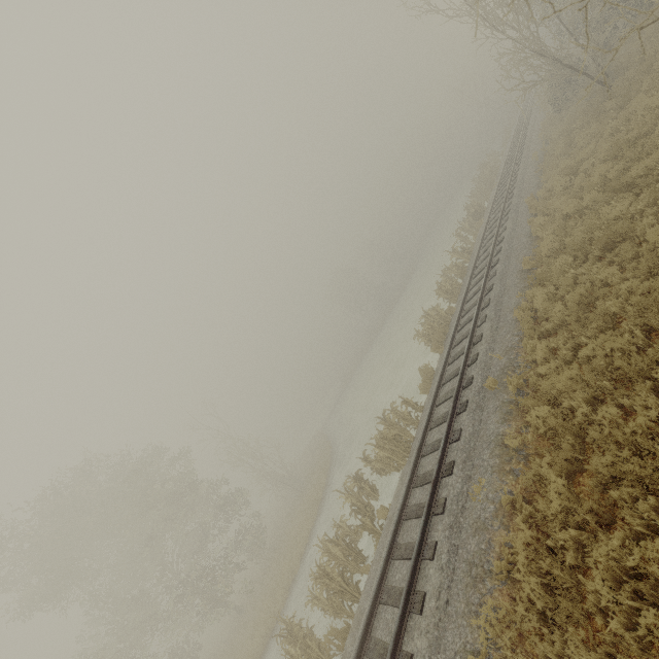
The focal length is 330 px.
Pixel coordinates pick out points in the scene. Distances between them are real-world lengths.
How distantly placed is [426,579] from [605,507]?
3840 millimetres

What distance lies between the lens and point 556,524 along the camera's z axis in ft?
17.4

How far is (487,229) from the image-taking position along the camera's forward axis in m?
19.6

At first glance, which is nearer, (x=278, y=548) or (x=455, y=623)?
(x=455, y=623)

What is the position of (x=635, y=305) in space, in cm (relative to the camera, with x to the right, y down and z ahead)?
(563, -44, 606)

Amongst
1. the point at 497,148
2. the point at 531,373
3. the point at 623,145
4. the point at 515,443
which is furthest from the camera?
the point at 497,148

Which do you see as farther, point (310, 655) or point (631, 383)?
point (310, 655)

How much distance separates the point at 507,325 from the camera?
10.6m

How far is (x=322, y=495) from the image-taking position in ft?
79.8

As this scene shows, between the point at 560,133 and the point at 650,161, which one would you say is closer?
the point at 650,161

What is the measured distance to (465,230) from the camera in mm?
25375

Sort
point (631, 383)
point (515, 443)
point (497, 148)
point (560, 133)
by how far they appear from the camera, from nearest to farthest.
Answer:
point (631, 383)
point (515, 443)
point (560, 133)
point (497, 148)

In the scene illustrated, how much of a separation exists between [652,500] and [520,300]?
24.8ft

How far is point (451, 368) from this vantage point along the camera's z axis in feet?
41.1

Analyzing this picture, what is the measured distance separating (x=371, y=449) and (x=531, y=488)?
1421cm

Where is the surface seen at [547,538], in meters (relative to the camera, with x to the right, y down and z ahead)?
(3.69, 3.53, 5.59)

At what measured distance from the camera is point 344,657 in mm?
8531

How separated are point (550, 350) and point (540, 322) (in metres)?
1.50

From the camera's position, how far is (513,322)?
1030 cm

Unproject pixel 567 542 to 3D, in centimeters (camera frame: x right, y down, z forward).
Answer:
(364, 325, 503)

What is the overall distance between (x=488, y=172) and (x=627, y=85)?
58.2 ft

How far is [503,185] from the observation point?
2291 centimetres

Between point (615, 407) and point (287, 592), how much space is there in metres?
19.8
